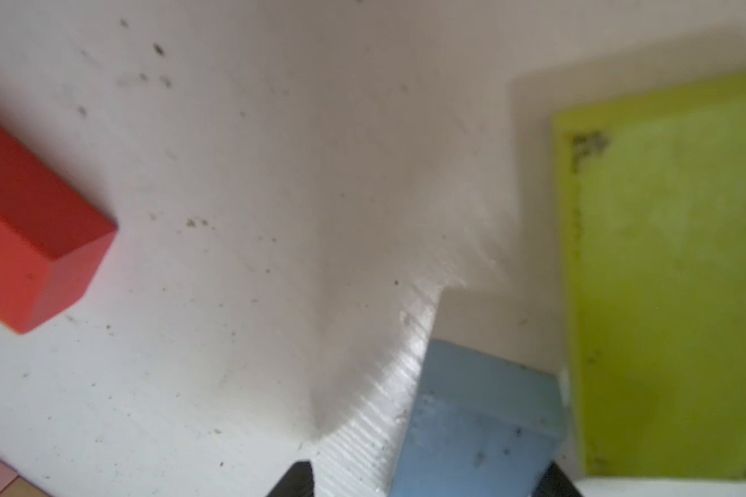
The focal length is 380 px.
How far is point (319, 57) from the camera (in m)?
0.064
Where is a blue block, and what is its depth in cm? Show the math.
Position in the image: (483, 439)
Opposite edges: (401, 447), (533, 489)
Apparent span = √((533 - 401)² + (489 - 447)²) = 139 px
Actual span ≈ 2.8 cm
Distance from the camera = focal length · actual span / apparent span = 380 · 2.8 / 139 = 7.7 cm
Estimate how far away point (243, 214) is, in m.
0.079
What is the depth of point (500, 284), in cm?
7.7
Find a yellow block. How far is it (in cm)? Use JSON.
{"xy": [697, 172], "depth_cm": 4.7}
